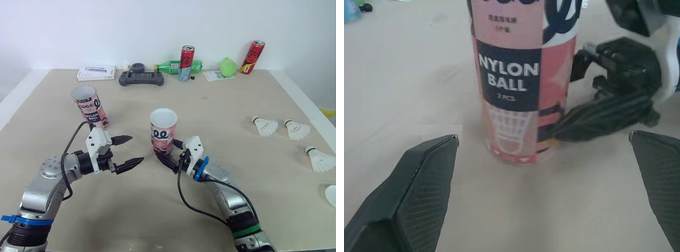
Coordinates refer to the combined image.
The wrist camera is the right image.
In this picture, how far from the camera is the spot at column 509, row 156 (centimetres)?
Depth: 19.3 cm.
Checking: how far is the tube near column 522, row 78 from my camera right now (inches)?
5.8 in from the camera.
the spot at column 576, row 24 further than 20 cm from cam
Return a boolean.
False
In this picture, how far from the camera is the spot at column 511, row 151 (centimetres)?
It's roughly 18.8 cm from the lens.
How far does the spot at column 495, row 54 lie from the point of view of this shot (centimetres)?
The depth is 14.2 cm.
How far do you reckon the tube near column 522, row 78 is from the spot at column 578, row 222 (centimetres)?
About 10.4 cm.
